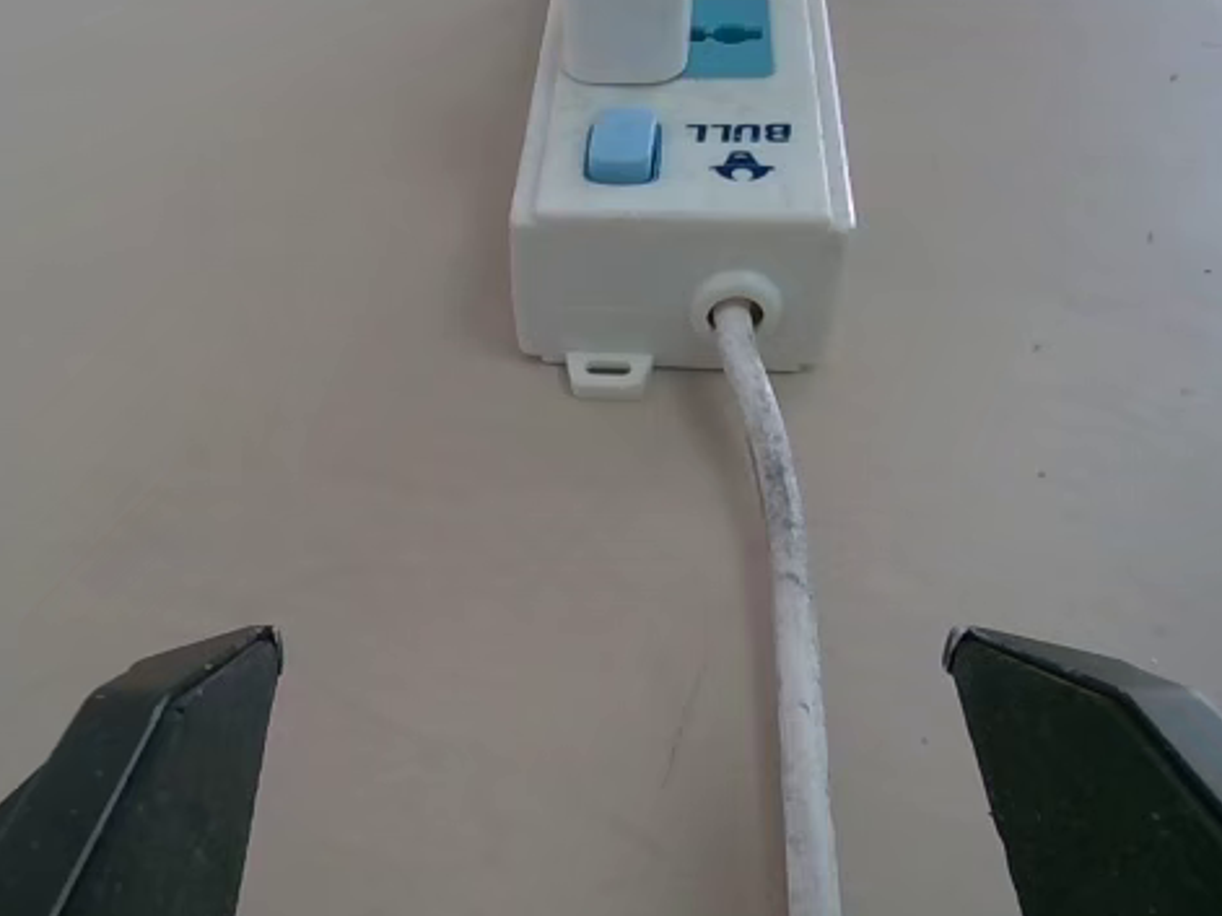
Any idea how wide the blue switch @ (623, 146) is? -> 0.012 meters
